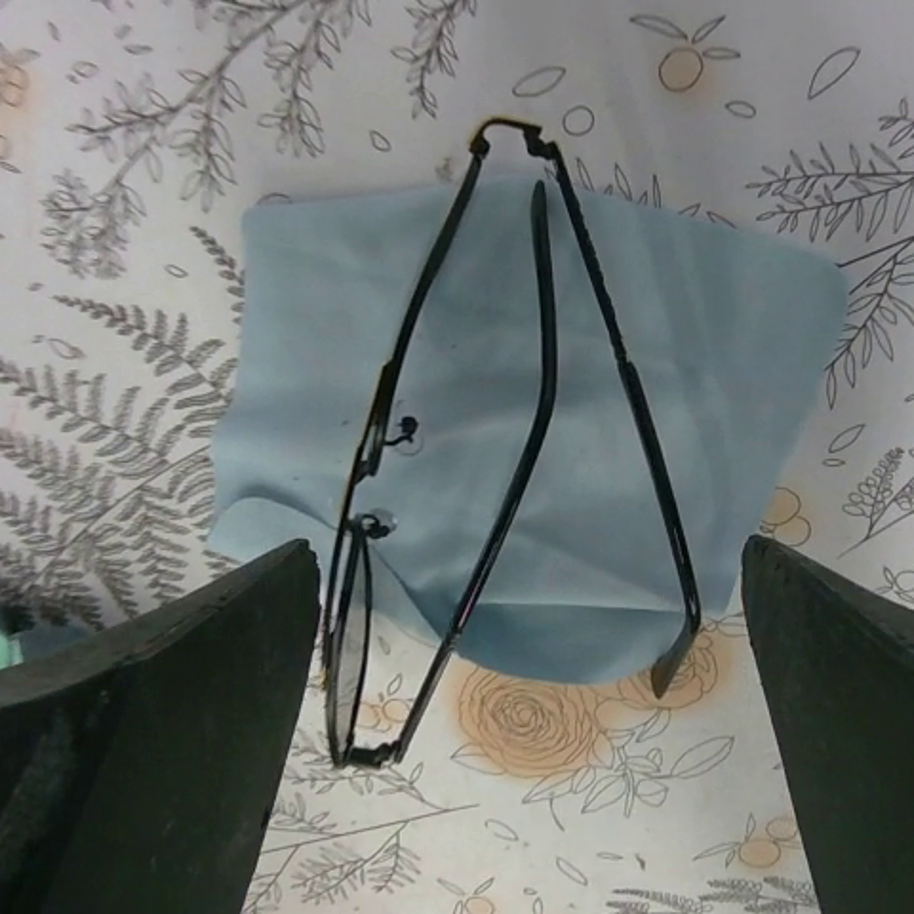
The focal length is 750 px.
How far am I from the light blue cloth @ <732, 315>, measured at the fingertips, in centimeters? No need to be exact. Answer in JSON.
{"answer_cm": 7}

